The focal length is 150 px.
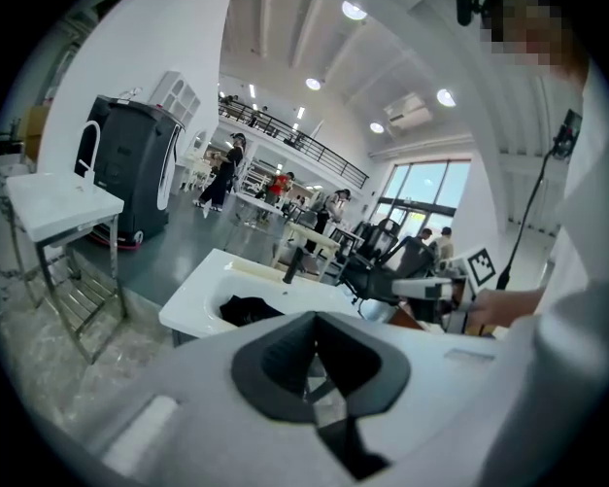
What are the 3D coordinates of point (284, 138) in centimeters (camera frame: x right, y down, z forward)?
(-89.1, -437.8, 532.6)

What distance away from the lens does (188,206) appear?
2.146 m

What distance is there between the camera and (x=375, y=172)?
6.208m

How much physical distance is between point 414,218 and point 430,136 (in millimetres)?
2879

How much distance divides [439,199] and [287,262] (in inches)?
198.09

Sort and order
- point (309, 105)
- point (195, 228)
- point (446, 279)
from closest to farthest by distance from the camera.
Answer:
point (446, 279) < point (195, 228) < point (309, 105)

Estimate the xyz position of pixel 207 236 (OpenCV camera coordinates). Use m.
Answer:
(-1.205, -0.080, 1.645)

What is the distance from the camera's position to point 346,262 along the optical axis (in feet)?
4.604

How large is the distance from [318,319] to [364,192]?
748.8 cm

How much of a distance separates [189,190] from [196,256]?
2947 millimetres

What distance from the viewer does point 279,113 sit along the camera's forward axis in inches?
207.86

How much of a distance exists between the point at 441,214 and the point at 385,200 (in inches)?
101.56

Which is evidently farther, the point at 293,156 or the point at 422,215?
the point at 293,156

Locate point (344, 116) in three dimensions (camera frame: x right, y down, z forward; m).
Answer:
(1.728, -5.738, 5.193)

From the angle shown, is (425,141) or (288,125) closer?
(425,141)

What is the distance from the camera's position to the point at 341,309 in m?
0.648

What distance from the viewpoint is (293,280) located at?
698 millimetres

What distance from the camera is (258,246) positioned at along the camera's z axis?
218.9 centimetres

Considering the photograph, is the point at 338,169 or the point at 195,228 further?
the point at 338,169

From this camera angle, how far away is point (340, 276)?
1.434 meters

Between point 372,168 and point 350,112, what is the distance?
2.918 metres

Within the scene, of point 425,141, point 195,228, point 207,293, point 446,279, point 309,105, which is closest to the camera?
point 446,279

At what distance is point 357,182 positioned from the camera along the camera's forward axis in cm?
663.1
